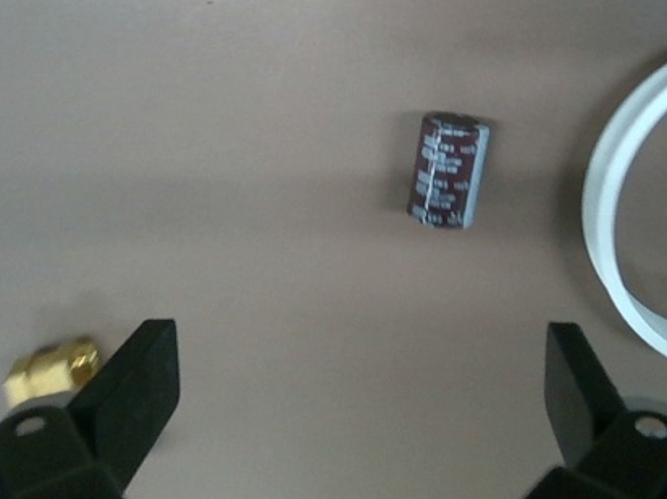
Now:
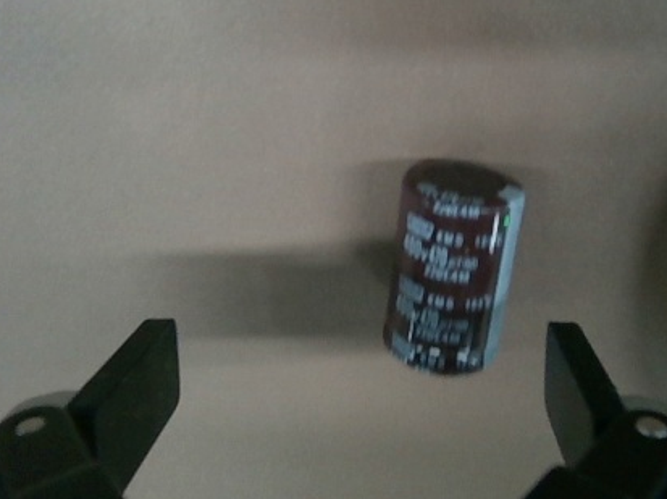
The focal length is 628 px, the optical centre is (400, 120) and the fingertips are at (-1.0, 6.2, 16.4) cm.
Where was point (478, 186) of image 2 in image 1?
[464, 122]
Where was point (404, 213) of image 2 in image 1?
[422, 136]
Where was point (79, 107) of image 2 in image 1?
[239, 73]
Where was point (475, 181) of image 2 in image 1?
[462, 120]
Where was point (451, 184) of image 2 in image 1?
[449, 120]
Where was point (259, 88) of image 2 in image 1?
[342, 66]
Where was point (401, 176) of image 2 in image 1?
[421, 119]
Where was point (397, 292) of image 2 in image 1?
[416, 180]
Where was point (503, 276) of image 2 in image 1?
[475, 172]
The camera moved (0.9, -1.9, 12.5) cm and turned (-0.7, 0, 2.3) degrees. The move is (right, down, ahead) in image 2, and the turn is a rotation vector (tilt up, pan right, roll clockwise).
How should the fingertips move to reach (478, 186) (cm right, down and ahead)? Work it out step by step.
Match in image 1: (464, 122)
Lens distortion: small
With the camera's turn undone = (464, 122) rotated by (0.7, 0, -2.3) degrees = (464, 112)
Parallax in y = 112 - 186 = -74 px
Pixels from centre = 112 - 120 = -8 px
Depth = (focal length * move down - pixels from centre * move ahead) / parallax = (628 * (-1.9) - (-8) * 12.5) / (-74) = (-1193.2 - (-100)) / (-74) = -1093.2 / (-74) = 14.8 cm
Right of the camera = (x - centre x) * depth / focal length = (478 - 400) * 14.8 / 628 = 1.8 cm
Down from the camera = (y - centre y) * depth / focal length = (186 - 120) * 14.8 / 628 = 1.6 cm
From the fingertips = (right, down, depth) - fingertips = (1.8, 1.6, 14.8) - (-1.0, 6.2, 16.4) = (2.8, -4.6, -1.6) cm
If I closed now, would that point be between the fingertips? no
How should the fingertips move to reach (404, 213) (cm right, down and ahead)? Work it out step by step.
Match in image 1: (422, 136)
Lens distortion: small
With the camera's turn undone = (422, 136) rotated by (0.7, 0, -2.3) degrees = (422, 127)
Parallax in y = 127 - 213 = -86 px
Pixels from centre = 127 - 120 = 7 px
Depth = (focal length * move down - pixels from centre * move ahead) / parallax = (628 * (-1.9) - 7 * 12.5) / (-86) = (-1193.2 - 87.5) / (-86) = -1280.7 / (-86) = 14.9 cm
Right of the camera = (x - centre x) * depth / focal length = (404 - 400) * 14.9 / 628 = 0.1 cm
Down from the camera = (y - centre y) * depth / focal length = (213 - 120) * 14.9 / 628 = 2.2 cm
From the fingertips = (right, down, depth) - fingertips = (0.1, 2.2, 14.9) - (-1.0, 6.2, 16.4) = (1.1, -4.0, -1.5) cm
If I closed now, would that point be between the fingertips? no
